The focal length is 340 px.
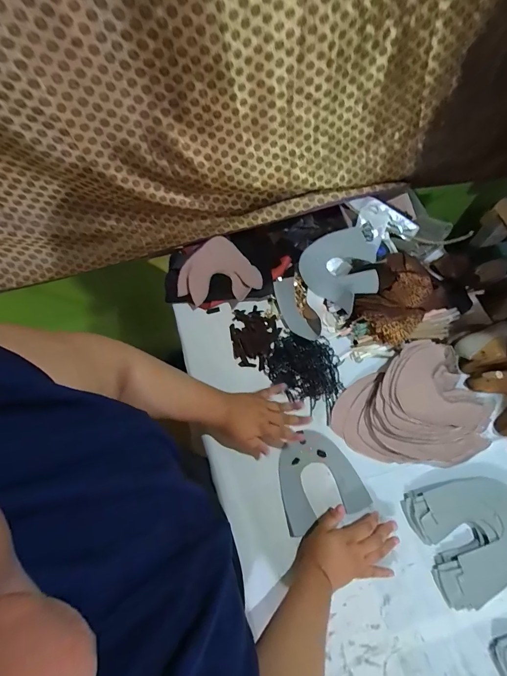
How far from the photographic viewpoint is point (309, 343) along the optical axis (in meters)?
0.723

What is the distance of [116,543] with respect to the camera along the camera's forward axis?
0.753 feet

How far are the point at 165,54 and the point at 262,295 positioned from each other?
1.500ft

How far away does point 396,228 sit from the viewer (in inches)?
31.77

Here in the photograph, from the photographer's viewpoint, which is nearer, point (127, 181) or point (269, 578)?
point (269, 578)

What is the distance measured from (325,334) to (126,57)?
603 millimetres

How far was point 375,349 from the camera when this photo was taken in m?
0.725

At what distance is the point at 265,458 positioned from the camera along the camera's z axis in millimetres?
646

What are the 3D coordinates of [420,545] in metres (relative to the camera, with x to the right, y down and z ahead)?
(0.289, 0.360, 0.584)

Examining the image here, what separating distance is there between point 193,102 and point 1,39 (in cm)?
27.2

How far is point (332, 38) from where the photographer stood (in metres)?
0.562

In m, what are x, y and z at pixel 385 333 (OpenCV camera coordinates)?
(0.277, -0.009, 0.706)

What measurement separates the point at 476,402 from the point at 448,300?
0.754ft

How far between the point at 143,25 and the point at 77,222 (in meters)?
0.432

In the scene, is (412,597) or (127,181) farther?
(127,181)

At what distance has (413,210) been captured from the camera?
853 millimetres

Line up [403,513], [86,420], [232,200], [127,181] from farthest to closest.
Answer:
[232,200] > [127,181] > [403,513] > [86,420]

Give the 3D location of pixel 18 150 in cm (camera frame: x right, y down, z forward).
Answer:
(-41.9, -33.5, 60.0)

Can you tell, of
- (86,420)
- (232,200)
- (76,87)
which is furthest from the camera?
(232,200)

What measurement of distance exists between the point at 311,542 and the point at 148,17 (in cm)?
83.3

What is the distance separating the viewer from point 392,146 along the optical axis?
30.24 inches

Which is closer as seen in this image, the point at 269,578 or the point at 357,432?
the point at 269,578

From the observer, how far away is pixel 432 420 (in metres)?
0.633
